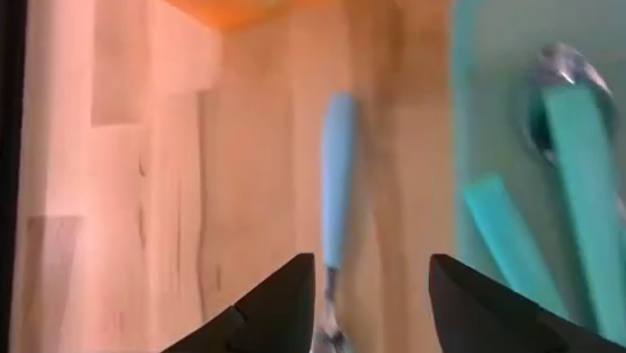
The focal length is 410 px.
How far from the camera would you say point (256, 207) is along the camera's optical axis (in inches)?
8.93

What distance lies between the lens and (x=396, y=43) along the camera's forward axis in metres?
0.219

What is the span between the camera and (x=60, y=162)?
26.6cm

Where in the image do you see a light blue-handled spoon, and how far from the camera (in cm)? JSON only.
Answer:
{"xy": [335, 221], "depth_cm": 20.9}

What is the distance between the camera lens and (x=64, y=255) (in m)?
0.256

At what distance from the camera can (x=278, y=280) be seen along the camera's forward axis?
8.7 cm

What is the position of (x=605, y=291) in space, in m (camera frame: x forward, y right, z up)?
(0.167, 0.126, -0.049)

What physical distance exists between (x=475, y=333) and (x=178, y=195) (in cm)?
19.8

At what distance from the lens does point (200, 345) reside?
0.198 ft

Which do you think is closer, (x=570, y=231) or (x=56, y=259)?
(x=570, y=231)

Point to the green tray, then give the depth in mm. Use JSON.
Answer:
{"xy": [484, 117], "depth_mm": 201}

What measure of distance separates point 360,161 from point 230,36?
10.8 centimetres

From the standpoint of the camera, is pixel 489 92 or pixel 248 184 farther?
pixel 248 184

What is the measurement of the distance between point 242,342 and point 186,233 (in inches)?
7.28

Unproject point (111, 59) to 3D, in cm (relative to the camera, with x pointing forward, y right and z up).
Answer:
(26.7, -12.5, 7.3)

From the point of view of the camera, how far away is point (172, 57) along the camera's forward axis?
0.838ft

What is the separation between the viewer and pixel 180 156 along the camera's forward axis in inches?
9.61

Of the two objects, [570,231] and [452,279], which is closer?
[452,279]

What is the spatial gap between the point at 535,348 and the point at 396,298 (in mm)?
147
